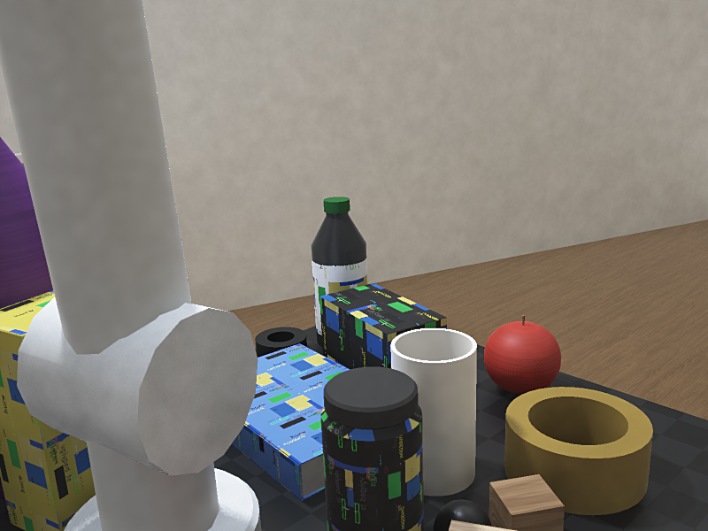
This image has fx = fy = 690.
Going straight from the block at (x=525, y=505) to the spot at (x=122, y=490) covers 261 mm.
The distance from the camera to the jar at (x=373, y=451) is 421 mm.
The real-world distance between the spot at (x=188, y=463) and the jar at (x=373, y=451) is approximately 110 mm.
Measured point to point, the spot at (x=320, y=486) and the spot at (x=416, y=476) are 137 mm apart.
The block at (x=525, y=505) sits 466 mm from the camera.
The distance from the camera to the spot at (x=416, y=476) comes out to 443 mm.
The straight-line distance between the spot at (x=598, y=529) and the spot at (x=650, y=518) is 43 mm.
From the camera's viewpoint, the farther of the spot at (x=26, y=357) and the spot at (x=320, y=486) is the spot at (x=320, y=486).
